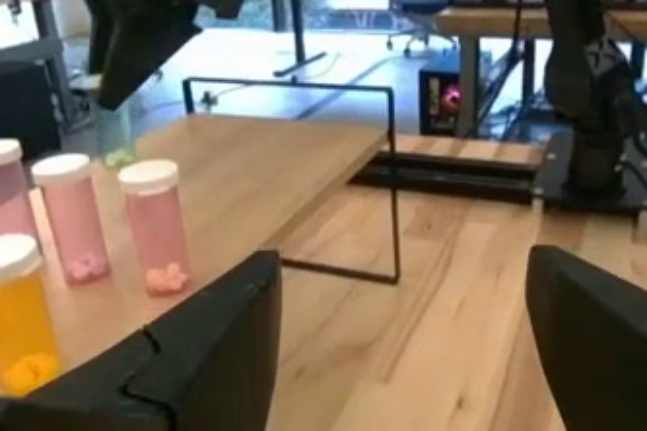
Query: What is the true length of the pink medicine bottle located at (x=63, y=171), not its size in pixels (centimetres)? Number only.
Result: 6.6
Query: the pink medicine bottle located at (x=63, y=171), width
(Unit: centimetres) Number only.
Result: 2.4
